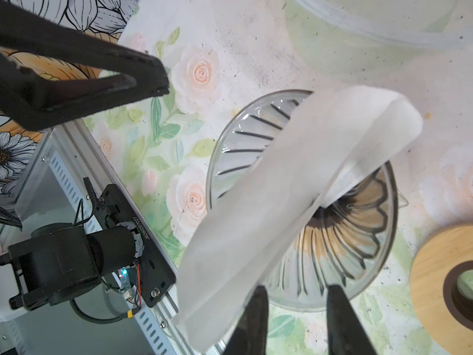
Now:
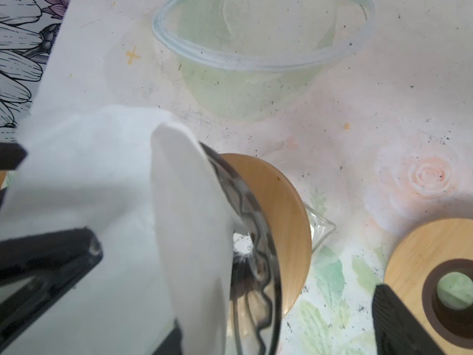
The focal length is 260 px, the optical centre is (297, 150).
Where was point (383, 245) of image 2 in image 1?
[424, 227]
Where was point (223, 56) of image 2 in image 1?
[328, 9]
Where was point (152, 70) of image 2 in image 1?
[256, 1]
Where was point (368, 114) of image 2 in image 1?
[452, 112]
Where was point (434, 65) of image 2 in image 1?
out of view
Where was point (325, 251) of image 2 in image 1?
hidden
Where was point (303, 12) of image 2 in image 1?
out of view
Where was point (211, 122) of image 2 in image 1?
[300, 69]
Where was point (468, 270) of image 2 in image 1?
out of view
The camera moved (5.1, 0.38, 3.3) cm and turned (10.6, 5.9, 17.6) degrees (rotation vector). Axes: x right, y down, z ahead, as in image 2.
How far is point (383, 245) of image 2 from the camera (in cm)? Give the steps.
In image 1: (424, 227)
Lens distortion: small, but non-square pixels can throw off triangulation
Depth ≈ 24.3 cm
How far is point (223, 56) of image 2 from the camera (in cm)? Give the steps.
In image 1: (328, 9)
Lens distortion: small, but non-square pixels can throw off triangulation
Depth ≈ 30.6 cm
